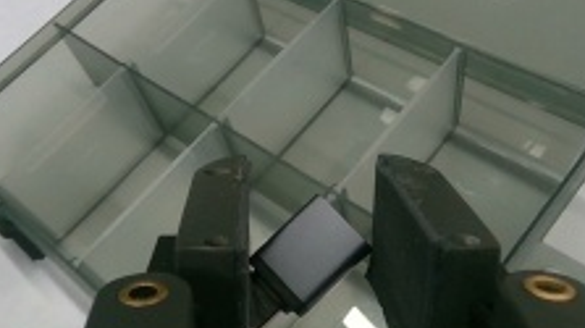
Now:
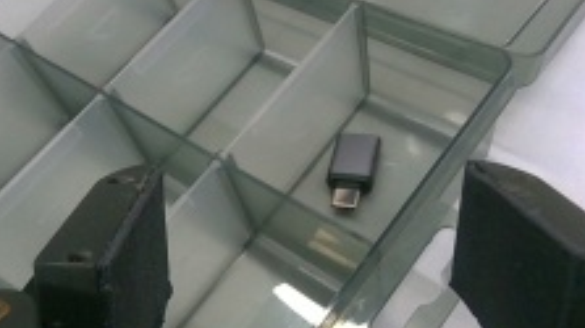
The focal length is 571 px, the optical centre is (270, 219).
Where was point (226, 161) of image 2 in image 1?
[341, 195]
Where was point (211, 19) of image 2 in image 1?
[311, 51]
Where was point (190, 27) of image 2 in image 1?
[294, 59]
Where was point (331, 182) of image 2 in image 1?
hidden
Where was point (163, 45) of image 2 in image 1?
[270, 77]
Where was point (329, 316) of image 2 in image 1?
out of view
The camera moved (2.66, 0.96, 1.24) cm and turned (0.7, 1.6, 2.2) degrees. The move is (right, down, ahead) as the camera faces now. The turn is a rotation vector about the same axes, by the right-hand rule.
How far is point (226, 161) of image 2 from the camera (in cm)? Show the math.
Same point in image 1: (341, 195)
Lens distortion: small
With the camera's turn undone = (341, 195) rotated by (-0.7, -1.6, -2.2) degrees = (324, 200)
Disparity in x = 324 - 226 = 98 px
Pixels from centre = 324 - 270 = 54 px
Depth = (focal length * move right - pixels from centre * move ahead) / disparity = (571 * 2.66 - 54 * 1.24) / 98 = (1518.86 - 66.96) / 98 = 1451.9 / 98 = 14.8 cm
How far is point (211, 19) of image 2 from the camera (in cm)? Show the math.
Same point in image 1: (311, 51)
Lens distortion: small
With the camera's turn undone = (311, 51) rotated by (-0.7, -1.6, -2.2) degrees = (289, 58)
Disparity in x = 289 - 211 = 78 px
Pixels from centre = 289 - 270 = 19 px
Depth = (focal length * move right - pixels from centre * move ahead) / disparity = (571 * 2.66 - 19 * 1.24) / 78 = (1518.86 - 23.56) / 78 = 1495.3 / 78 = 19.2 cm
